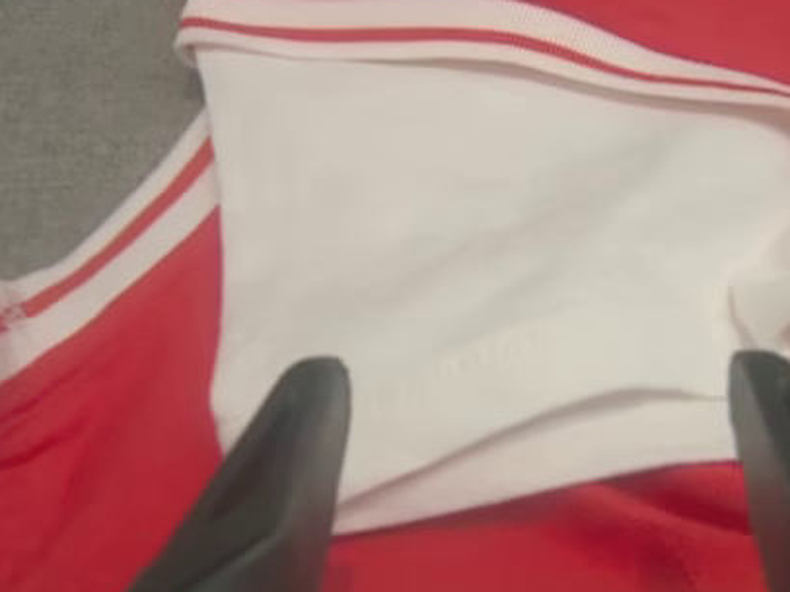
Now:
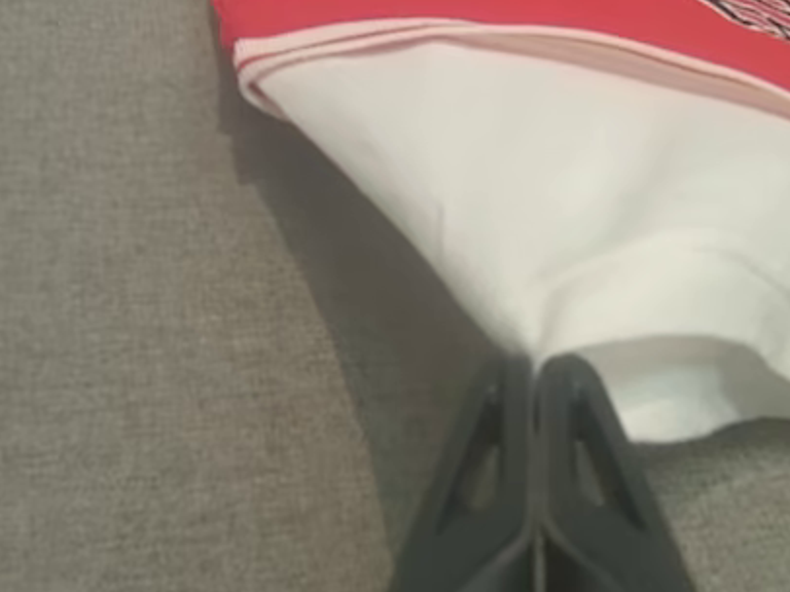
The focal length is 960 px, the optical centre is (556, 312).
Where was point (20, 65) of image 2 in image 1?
[5, 215]
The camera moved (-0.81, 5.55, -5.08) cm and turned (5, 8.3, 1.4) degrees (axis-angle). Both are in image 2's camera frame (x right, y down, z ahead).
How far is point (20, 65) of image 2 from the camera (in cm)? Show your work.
In image 1: (5, 215)
Lens distortion: small
With the camera's turn undone = (5, 215) rotated by (-5, -8.3, -1.4) degrees = (-196, 310)
Parallax in y = 310 - 65 = 245 px
Pixels from centre = 310 - 312 = -2 px
Depth = (focal length × move down - pixels from centre × move ahead) / parallax = (960 × 5.55 - (-2) × (-5.08)) / 245 = (5328 - 10.16) / 245 = 5317.84 / 245 = 21.7 cm
